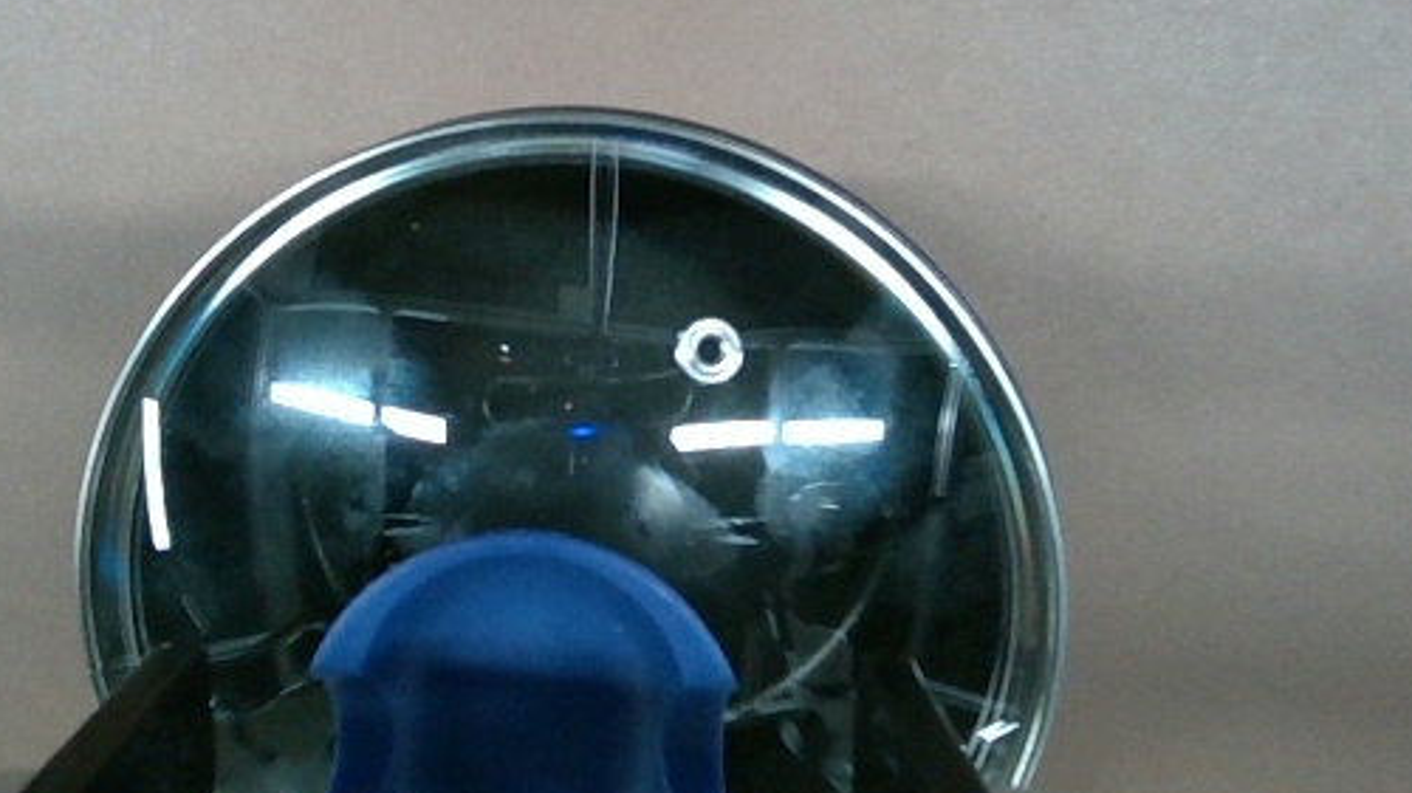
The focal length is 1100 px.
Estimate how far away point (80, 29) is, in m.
0.269
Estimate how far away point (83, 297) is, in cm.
27.8
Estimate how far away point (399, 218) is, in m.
0.191
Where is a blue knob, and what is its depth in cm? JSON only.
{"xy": [523, 737], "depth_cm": 14.8}
